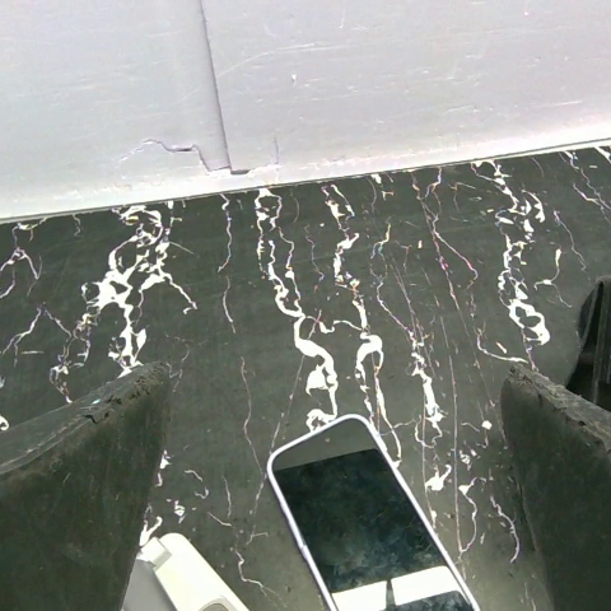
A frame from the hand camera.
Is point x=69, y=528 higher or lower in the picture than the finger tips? Point x=69, y=528 is lower in the picture.
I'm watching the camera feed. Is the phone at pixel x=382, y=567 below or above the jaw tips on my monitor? In the photo, the phone at pixel x=382, y=567 is below the jaw tips.
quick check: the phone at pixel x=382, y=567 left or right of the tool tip From what I can see, right.
